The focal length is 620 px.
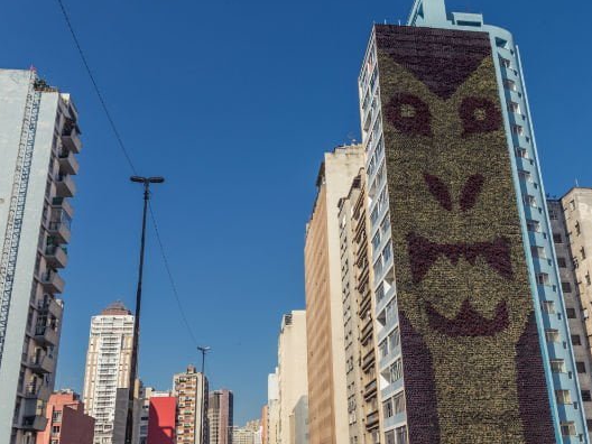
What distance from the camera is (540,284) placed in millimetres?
55892

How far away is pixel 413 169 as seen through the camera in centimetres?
5785

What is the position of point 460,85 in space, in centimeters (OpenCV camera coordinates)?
(1638, -1355, 6148)

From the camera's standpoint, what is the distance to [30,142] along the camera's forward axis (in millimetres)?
67135

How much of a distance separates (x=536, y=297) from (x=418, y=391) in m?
14.1

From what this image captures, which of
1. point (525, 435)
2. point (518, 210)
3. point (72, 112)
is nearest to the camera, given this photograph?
point (525, 435)

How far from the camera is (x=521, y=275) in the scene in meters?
54.2

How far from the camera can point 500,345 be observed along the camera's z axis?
51.1 metres

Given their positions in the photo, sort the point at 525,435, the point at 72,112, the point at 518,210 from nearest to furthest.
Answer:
the point at 525,435
the point at 518,210
the point at 72,112

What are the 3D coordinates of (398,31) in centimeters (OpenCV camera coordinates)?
(1054, -1938, 6370)

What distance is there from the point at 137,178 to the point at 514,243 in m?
35.5

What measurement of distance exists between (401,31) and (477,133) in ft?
43.9

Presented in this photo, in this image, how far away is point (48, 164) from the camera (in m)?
67.2

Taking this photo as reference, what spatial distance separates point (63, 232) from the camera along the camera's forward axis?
7003 centimetres

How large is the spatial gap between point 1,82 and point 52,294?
23133mm

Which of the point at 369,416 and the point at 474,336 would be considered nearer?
the point at 474,336

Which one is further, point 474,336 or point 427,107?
point 427,107

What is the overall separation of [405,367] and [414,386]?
5.48 feet

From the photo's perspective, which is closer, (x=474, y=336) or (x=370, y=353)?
(x=474, y=336)

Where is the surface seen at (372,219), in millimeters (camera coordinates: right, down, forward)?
(7995, -288, 64131)

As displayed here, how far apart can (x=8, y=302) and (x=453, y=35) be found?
167 feet

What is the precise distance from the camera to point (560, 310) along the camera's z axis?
2168 inches

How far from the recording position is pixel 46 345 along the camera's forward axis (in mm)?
66138
